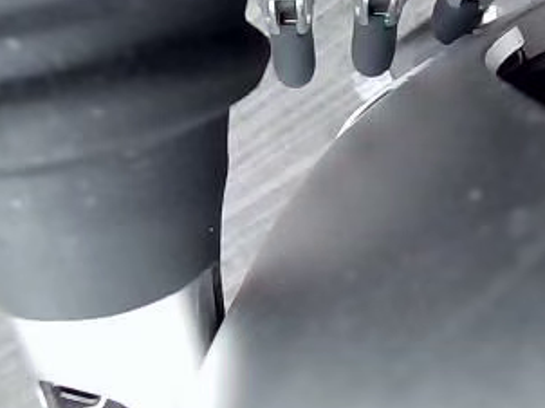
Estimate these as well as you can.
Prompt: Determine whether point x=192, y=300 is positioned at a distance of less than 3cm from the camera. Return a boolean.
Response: False

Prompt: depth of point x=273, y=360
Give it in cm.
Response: 7.9cm.

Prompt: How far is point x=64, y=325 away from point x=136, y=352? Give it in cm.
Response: 1.2cm.

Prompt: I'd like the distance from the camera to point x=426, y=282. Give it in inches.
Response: 2.9in.

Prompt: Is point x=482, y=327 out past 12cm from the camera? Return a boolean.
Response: False

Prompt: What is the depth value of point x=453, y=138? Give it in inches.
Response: 3.9in.

